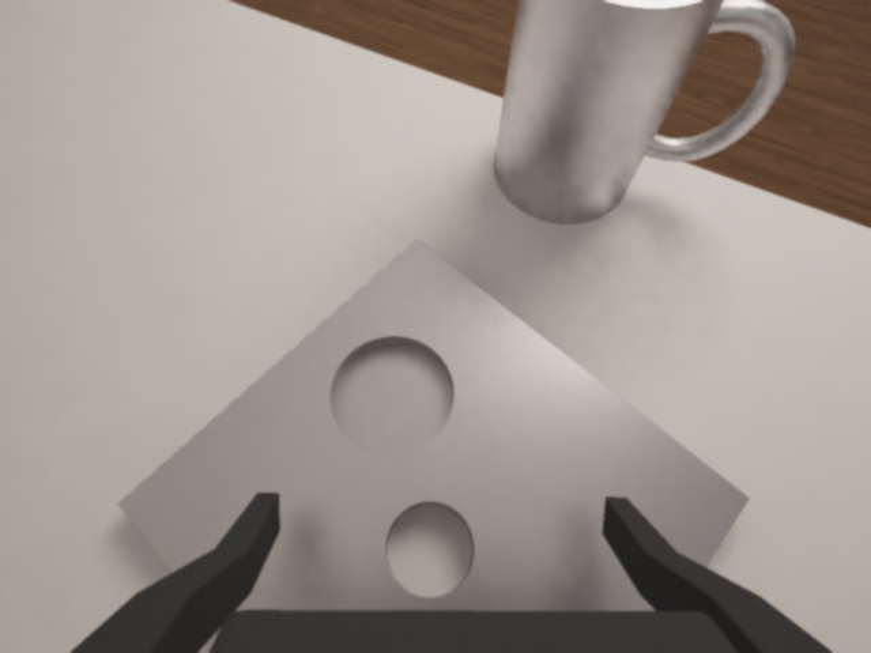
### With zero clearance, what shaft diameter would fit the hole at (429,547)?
around 30 mm

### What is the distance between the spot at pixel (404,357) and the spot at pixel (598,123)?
around 115 mm

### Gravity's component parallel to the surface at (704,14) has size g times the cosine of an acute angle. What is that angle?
around 1°

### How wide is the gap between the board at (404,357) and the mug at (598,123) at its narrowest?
around 51 mm

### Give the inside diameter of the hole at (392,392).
around 47 mm

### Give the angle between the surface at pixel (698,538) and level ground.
around 0°

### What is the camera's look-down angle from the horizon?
around 65°

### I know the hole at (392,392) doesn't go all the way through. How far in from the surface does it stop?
around 9 mm

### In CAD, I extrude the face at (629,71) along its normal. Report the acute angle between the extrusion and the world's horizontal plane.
around 0°

